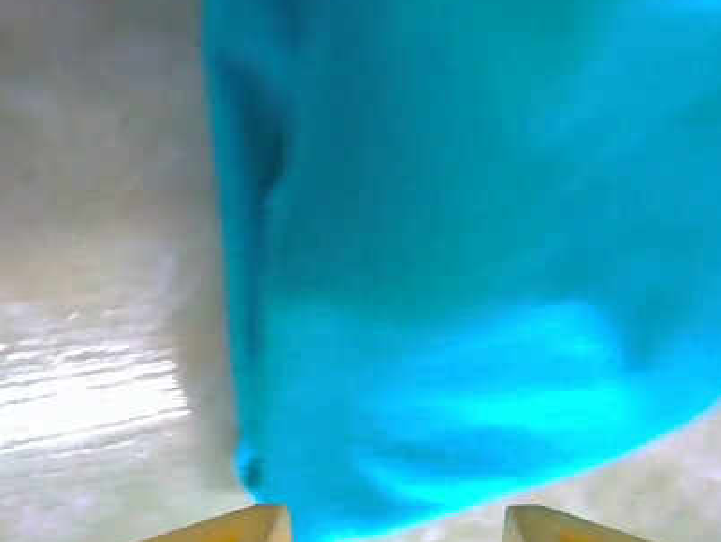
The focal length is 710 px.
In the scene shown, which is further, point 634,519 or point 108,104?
point 634,519

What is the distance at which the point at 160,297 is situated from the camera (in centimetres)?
13.3

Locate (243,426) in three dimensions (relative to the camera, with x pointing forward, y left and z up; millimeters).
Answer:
(150, 25, -33)

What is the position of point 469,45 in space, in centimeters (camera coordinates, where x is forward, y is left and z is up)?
(12.1, -1.9, 3.9)

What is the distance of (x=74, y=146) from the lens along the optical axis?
0.115 meters

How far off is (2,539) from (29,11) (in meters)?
0.095

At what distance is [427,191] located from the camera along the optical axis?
0.122m

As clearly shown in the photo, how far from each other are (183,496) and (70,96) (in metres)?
0.086

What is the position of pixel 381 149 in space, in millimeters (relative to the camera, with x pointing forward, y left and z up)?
(119, -4, 20)

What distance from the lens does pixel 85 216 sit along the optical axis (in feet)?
0.395

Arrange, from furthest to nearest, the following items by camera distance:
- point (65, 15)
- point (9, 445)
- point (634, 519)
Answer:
point (634, 519), point (9, 445), point (65, 15)

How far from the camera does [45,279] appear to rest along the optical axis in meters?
0.121

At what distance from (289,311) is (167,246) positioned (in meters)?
0.026

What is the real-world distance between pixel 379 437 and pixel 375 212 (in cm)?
4.5

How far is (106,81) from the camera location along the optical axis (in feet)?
0.374

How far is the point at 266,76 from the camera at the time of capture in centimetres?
12.4

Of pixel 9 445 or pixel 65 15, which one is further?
pixel 9 445

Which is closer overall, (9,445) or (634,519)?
(9,445)

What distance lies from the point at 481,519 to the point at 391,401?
3.85 inches

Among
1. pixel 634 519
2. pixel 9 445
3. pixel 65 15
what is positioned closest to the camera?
pixel 65 15

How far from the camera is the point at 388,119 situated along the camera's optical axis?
119 millimetres

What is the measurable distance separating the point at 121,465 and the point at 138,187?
57 millimetres

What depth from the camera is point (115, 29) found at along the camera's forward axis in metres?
0.112
